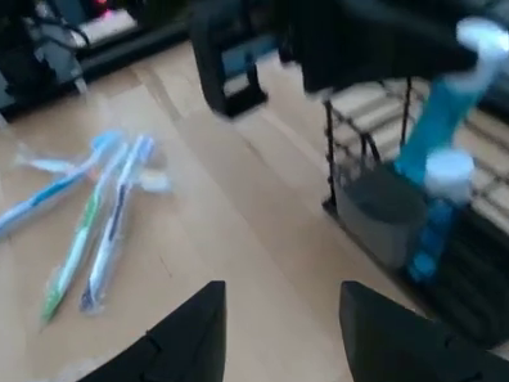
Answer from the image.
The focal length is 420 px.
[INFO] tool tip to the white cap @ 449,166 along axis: 10.9 cm
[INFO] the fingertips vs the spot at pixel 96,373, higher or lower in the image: higher
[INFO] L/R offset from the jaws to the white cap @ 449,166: right: 8.9 cm
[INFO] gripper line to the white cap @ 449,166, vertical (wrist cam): up: 1.2 cm
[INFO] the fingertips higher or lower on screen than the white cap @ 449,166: lower
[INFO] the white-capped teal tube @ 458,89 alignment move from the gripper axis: right: 8.2 cm, up: 4.9 cm
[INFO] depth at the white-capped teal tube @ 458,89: 18.3 cm
